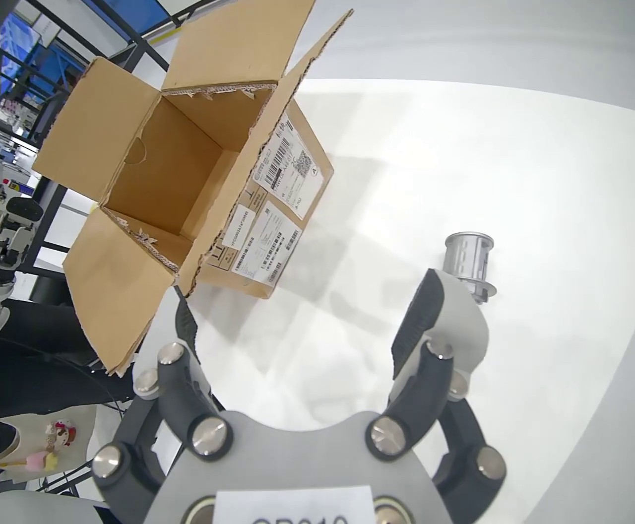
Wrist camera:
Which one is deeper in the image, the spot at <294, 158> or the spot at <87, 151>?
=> the spot at <87, 151>
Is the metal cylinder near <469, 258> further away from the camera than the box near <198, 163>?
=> no
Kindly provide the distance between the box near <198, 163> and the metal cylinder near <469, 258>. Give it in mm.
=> 503mm
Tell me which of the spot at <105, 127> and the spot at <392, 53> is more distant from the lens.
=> the spot at <392, 53>
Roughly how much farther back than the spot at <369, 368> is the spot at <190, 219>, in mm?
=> 208mm
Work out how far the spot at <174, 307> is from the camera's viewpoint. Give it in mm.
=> 98mm
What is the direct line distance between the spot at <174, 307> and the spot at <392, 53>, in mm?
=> 1741mm
